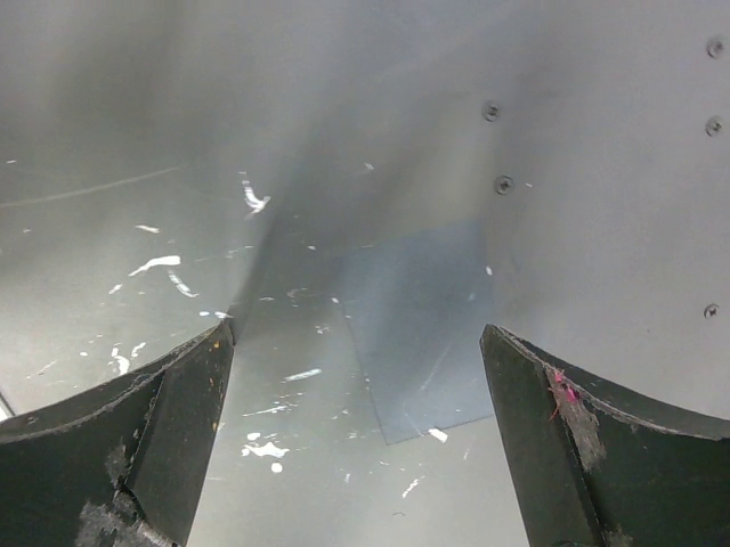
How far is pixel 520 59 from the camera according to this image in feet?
0.43

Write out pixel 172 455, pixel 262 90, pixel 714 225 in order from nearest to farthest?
pixel 172 455
pixel 262 90
pixel 714 225

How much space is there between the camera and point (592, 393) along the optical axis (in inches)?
3.46

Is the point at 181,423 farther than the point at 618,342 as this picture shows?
No

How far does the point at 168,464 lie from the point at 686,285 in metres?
0.18

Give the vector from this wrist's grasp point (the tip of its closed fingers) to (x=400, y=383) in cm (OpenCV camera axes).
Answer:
(1.6, 2.0, 1.8)

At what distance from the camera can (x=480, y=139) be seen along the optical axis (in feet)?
0.46

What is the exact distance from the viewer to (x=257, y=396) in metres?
0.16

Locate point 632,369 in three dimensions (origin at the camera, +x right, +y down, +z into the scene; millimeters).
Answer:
(107, 38, 175)

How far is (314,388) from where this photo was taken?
0.540 feet

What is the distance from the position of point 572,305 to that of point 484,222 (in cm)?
4.8

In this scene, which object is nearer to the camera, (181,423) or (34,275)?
(181,423)

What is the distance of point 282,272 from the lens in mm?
148

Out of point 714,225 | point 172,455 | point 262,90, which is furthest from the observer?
point 714,225

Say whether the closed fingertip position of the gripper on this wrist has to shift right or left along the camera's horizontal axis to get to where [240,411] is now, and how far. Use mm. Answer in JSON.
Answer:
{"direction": "left", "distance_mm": 44}

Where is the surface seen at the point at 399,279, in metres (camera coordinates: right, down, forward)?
(0.013, 0.002, 0.153)

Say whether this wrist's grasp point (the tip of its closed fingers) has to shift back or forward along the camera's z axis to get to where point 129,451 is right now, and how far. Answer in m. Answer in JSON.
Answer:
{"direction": "back", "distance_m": 0.065}

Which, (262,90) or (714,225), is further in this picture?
(714,225)

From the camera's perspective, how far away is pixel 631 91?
13.9 centimetres

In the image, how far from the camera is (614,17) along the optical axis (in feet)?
0.43

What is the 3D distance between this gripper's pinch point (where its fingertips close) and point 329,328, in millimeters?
13

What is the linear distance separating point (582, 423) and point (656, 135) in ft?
0.36

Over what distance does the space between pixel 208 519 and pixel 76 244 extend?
12.0cm

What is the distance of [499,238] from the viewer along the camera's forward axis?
15.1 centimetres

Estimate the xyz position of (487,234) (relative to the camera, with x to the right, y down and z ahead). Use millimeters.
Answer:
(42, -14, 151)

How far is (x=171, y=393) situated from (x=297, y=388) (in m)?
0.07

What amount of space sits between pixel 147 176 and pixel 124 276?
34 millimetres
